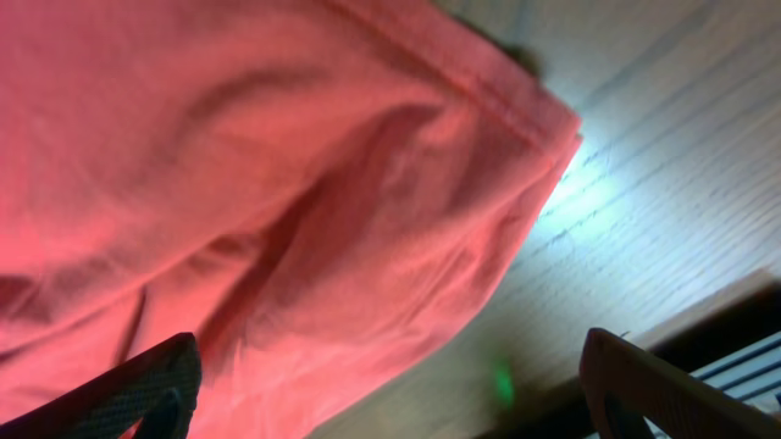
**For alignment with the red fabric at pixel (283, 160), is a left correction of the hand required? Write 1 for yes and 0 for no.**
1

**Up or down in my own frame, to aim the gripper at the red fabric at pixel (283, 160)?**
up

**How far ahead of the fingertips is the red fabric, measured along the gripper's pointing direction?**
99 mm

